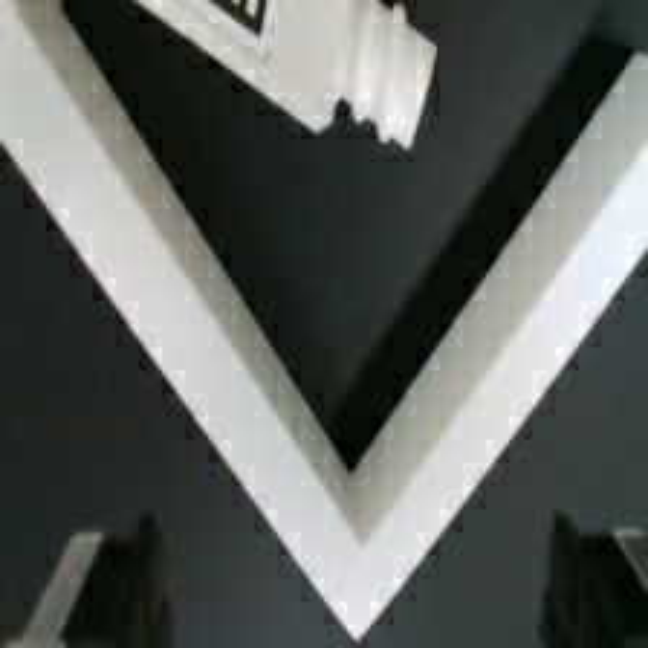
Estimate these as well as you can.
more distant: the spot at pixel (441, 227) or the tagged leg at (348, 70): spot at pixel (441, 227)
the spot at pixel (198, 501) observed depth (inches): 8
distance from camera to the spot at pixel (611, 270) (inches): 7
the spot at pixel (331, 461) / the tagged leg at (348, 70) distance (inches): 4
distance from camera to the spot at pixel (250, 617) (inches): 9
